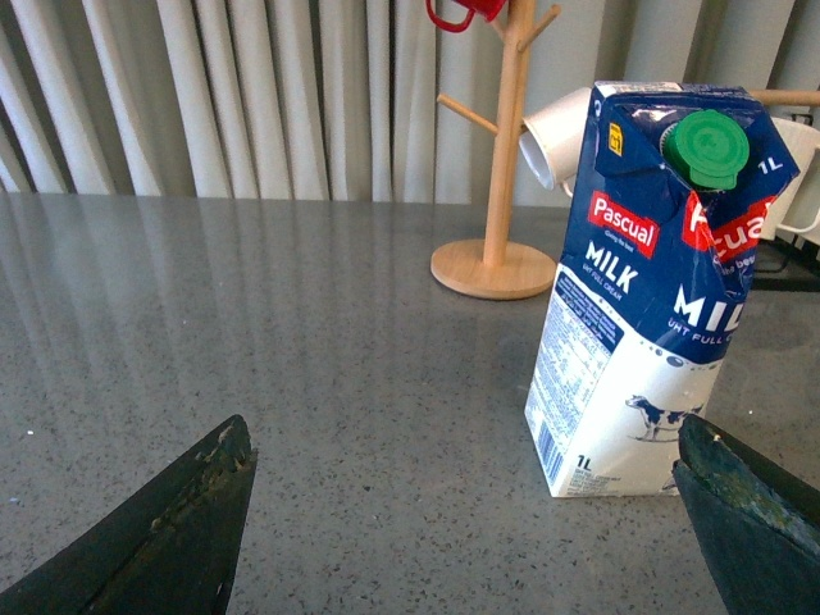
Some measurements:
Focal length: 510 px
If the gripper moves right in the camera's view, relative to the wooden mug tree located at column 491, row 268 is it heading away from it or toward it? toward it
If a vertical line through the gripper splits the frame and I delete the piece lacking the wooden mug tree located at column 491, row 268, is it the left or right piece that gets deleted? left
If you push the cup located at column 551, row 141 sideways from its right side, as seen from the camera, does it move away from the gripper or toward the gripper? toward the gripper
